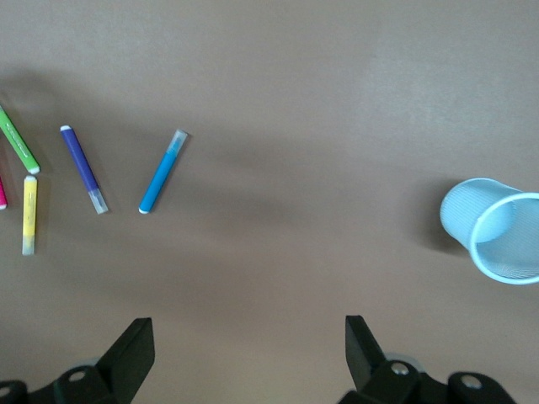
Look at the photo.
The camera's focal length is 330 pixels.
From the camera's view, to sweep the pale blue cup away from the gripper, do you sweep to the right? yes
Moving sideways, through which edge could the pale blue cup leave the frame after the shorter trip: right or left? right
